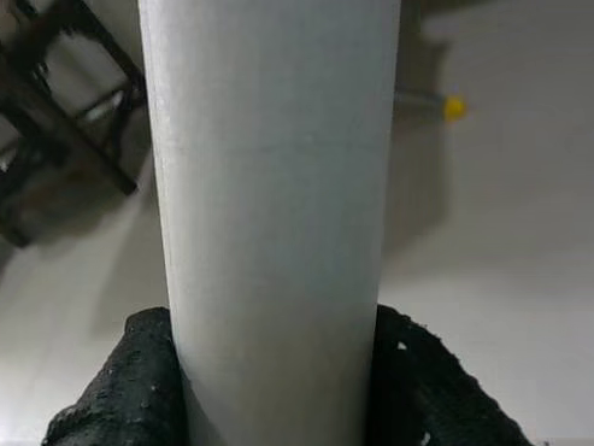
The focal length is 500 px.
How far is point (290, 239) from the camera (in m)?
0.062
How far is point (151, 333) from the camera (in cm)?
8.2
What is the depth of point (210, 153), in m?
0.061
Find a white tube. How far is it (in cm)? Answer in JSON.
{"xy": [271, 87], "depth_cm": 5.7}
